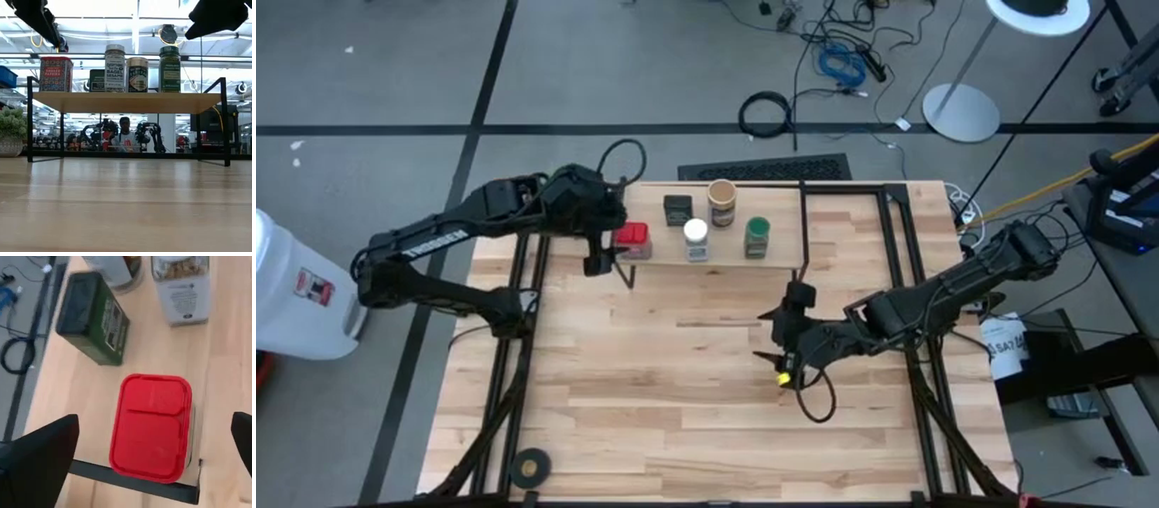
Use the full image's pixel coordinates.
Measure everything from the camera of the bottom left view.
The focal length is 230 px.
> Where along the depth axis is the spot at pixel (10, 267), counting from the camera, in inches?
77.1 inches
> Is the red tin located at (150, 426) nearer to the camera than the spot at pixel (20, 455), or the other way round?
the spot at pixel (20, 455)
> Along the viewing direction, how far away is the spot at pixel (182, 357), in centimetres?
22.8 centimetres
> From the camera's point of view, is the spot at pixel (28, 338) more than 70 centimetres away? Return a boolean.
true
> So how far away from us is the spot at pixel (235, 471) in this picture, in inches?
12.3 inches
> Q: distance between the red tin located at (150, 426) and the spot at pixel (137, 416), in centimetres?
1.0 centimetres
